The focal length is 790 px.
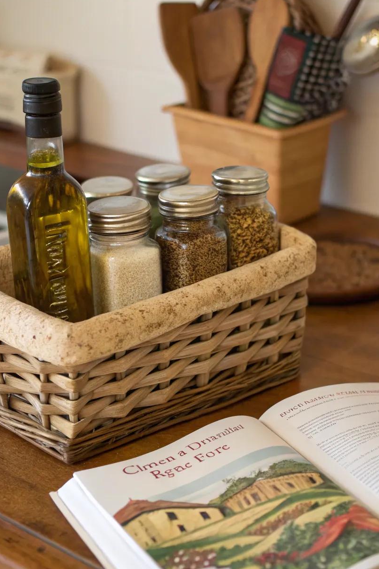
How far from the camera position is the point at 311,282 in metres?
1.18

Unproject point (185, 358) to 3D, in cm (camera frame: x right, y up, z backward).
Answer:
(0, -7, -80)

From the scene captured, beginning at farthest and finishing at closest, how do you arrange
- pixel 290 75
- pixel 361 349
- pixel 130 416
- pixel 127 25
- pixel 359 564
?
1. pixel 127 25
2. pixel 290 75
3. pixel 361 349
4. pixel 130 416
5. pixel 359 564

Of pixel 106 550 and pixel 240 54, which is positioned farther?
pixel 240 54

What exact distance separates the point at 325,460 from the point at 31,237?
1.16 feet

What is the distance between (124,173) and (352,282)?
0.69 metres

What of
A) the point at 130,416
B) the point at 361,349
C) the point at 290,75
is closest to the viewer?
the point at 130,416

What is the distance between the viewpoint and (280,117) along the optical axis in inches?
52.2

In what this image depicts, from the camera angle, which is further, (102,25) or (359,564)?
(102,25)

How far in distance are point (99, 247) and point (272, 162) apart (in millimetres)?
604

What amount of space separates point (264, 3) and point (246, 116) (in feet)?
0.62

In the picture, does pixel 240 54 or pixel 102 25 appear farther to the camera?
pixel 102 25

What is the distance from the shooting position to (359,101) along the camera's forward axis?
143cm

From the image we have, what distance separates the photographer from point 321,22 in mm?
1439

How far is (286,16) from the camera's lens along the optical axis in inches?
51.4

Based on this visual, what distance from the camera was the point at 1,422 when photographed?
2.72 feet

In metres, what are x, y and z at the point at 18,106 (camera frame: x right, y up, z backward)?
(-0.41, 0.43, -1.90)

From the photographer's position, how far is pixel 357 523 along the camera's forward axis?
647mm

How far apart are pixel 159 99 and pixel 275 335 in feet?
3.29

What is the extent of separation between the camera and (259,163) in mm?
1340

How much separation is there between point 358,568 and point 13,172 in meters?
1.29

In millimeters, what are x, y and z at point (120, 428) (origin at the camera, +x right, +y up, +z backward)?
(-68, -141, -781)

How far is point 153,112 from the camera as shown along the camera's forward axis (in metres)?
1.78
